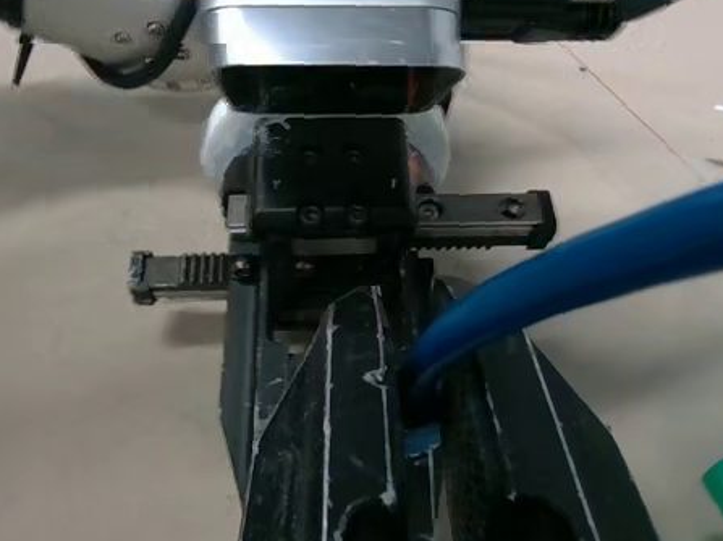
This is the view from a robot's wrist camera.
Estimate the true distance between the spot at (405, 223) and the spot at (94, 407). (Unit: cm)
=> My estimate is 9.7 cm.
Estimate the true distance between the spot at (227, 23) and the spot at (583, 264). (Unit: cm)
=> My estimate is 6.7 cm.
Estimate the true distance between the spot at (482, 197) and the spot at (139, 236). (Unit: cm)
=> My estimate is 11.7 cm.
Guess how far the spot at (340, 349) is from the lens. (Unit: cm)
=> About 7.6 cm.
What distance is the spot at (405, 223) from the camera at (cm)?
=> 13.8 cm or so.
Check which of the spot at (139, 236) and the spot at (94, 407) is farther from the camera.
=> The spot at (139, 236) is farther.
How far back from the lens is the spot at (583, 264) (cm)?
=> The depth is 5.5 cm.
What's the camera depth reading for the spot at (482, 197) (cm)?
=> It's about 15.9 cm away.
